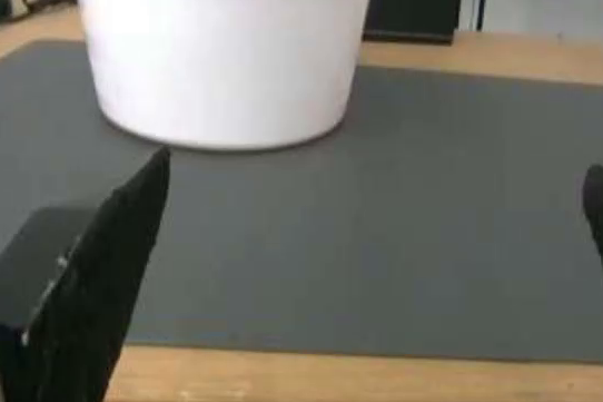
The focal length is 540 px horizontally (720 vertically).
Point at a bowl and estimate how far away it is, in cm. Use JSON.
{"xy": [223, 46], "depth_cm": 33.9}
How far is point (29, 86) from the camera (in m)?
0.443
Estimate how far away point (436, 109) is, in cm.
48.4
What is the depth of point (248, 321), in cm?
23.6
